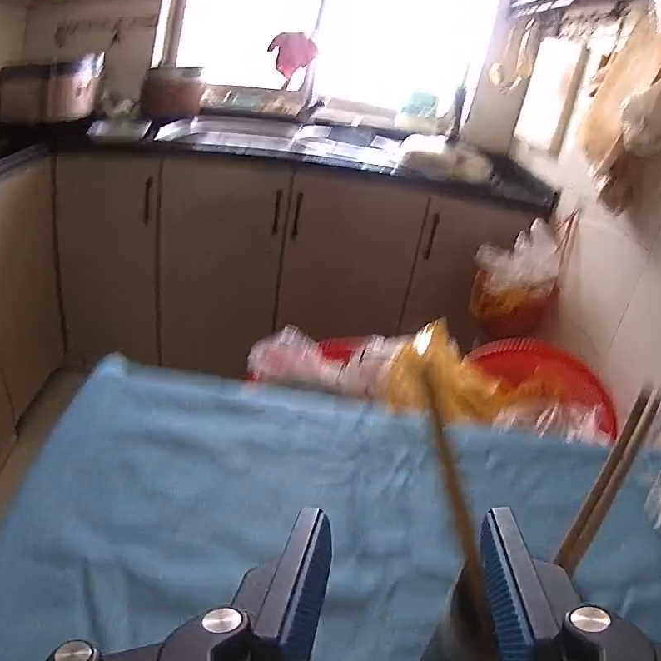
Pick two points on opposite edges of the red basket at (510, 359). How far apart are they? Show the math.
Actual size ≈ 26.5 cm
Edges: (490, 343), (613, 408)
Size in pixels = √((613 - 490)² + (408 - 343)²) = 139 px
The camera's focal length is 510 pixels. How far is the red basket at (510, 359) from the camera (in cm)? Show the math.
Distance = focal length × actual size / size in pixels = 510 × 26.5 / 139 = 97.2 cm
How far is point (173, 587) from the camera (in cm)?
31.1
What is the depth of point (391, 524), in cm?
41.4
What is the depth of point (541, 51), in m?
1.369
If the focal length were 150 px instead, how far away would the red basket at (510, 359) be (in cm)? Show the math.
Distance = focal length × actual size / size in pixels = 150 × 26.5 / 139 = 28.6 cm
